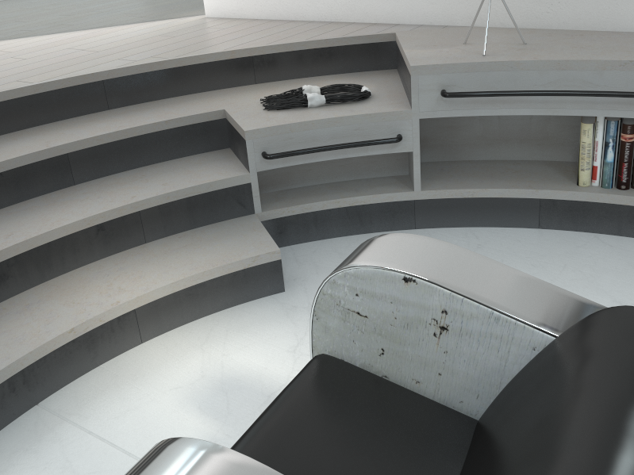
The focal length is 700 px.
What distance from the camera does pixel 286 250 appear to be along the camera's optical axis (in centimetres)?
287

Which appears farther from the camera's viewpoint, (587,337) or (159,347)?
(159,347)

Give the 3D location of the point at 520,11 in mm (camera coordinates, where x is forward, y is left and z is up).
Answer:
(3090, -908, 1010)

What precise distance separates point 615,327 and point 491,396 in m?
0.37

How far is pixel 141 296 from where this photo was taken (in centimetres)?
230

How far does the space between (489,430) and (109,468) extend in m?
1.09

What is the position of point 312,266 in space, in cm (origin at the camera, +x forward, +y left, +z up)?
(274, 2, -11)

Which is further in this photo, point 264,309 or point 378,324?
point 264,309

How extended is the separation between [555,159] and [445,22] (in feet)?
2.80

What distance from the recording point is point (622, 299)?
2.36 metres

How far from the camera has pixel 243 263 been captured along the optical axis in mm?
2471

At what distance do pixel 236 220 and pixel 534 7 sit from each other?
5.29 ft

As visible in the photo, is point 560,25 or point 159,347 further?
point 560,25

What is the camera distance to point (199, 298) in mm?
2438

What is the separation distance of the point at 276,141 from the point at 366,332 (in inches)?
55.3

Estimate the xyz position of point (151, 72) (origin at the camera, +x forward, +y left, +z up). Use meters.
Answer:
(3.11, 0.74, 0.74)

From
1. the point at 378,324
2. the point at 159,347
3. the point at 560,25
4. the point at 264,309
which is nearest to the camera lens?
the point at 378,324

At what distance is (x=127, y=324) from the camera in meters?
2.30

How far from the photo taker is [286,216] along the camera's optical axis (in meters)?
2.85

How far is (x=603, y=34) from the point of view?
286 centimetres

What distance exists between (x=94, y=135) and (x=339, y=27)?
4.61 ft

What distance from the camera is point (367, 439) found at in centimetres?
129

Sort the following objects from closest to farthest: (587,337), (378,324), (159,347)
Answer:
1. (587,337)
2. (378,324)
3. (159,347)
